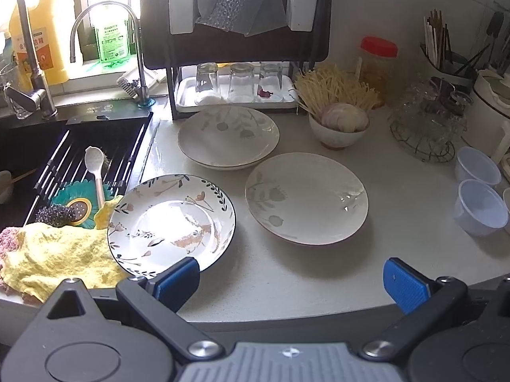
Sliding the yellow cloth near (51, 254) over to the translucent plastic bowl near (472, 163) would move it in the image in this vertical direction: up.
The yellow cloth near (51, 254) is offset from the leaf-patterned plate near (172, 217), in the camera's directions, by 169 mm to the left, 53 mm down and 97 mm back.
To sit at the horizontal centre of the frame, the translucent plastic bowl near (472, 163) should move left.
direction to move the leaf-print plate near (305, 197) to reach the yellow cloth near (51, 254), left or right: left
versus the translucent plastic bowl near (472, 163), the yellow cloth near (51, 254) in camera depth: closer
